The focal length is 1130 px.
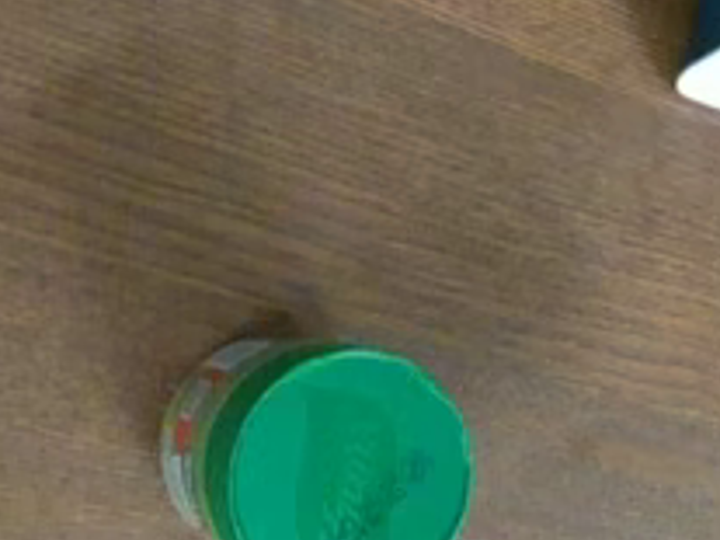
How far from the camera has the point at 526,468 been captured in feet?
1.28

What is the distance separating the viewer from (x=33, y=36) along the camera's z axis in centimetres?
33.3

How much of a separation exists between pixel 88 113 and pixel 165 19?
1.45 inches

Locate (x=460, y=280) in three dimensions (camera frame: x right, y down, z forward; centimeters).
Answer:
(3.4, 0.4, 38.1)

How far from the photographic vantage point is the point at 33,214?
331mm

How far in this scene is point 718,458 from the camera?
41.9cm

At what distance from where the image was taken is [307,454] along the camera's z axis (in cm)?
27.3

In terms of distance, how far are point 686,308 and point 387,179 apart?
5.00 inches

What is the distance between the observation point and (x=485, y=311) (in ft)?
1.26

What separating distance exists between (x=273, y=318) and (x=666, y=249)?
0.495 ft

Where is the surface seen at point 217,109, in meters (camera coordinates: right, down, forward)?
(-0.043, -0.048, 0.352)

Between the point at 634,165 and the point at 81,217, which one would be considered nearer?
the point at 81,217

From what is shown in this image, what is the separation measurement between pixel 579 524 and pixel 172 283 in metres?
0.17

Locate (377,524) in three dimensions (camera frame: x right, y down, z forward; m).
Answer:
(0.005, 0.064, 0.280)

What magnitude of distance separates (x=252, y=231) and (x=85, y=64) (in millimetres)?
69

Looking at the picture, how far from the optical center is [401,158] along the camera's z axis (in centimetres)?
37.5

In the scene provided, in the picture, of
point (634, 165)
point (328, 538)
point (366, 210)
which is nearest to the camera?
point (328, 538)

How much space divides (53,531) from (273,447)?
0.10m

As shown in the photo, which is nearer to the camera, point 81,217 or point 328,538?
point 328,538

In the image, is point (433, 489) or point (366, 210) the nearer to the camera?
point (433, 489)

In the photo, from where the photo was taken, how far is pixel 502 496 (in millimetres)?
385

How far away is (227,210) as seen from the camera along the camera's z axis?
353 millimetres

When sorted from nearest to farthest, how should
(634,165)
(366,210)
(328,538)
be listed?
(328,538)
(366,210)
(634,165)
